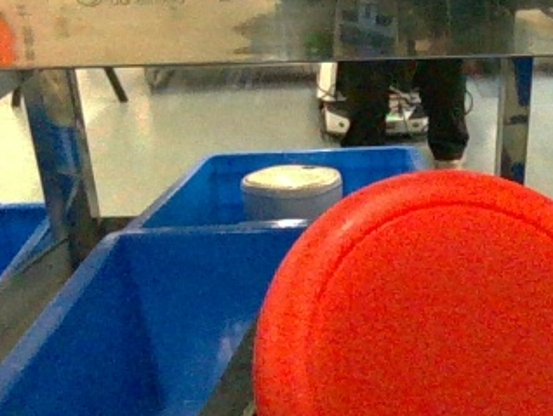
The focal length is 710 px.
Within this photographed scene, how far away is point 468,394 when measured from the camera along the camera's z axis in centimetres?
6.3

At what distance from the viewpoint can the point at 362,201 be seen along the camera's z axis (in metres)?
0.070

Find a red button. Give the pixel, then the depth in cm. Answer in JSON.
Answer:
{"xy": [459, 352], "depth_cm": 6.4}

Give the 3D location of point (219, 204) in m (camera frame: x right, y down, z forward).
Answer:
(-0.083, -0.007, 1.079)

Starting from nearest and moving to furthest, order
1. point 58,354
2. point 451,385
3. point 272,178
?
1. point 451,385
2. point 58,354
3. point 272,178

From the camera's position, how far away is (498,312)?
6.5 centimetres

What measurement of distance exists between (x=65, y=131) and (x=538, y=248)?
1017 mm

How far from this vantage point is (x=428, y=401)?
0.063 meters

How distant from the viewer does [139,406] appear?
651mm

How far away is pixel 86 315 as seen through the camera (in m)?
0.547

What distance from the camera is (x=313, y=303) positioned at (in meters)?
0.066

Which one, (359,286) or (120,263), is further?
(120,263)

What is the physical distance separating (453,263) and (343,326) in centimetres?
1.2

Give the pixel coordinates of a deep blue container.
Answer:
(103,402)

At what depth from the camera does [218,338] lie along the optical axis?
2.239 feet

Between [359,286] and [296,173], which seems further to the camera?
[296,173]

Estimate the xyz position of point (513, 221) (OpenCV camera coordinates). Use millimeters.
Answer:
(23, 1, 66)
